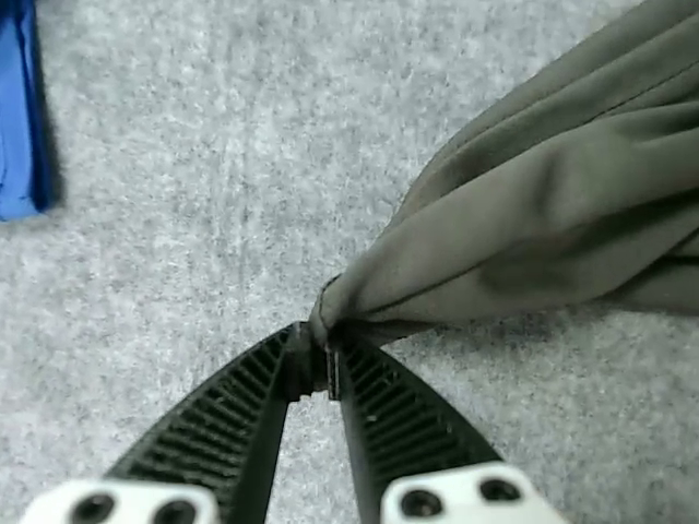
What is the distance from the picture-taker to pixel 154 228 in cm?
16.2

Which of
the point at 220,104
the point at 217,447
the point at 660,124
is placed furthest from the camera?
the point at 220,104

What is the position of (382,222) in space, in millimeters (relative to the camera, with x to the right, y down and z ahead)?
(13, -10, 147)

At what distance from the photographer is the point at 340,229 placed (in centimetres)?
15.0

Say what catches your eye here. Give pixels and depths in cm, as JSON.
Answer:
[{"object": "blue shirt", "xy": [20, 109], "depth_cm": 15.9}]

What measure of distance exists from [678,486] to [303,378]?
0.361 ft

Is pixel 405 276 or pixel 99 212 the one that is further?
pixel 99 212

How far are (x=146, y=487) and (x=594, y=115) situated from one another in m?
0.13

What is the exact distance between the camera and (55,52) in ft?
0.53

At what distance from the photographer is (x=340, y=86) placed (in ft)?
0.48

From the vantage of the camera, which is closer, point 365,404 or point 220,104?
point 365,404

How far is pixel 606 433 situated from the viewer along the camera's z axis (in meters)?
0.14

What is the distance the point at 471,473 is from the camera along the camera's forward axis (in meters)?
0.08

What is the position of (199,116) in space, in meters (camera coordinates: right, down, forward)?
(-0.043, -0.044, 0.156)

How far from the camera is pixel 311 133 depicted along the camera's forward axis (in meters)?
0.15

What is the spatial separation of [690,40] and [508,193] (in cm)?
5.7

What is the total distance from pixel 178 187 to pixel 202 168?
0.01 m

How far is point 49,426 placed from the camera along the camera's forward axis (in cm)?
17.8
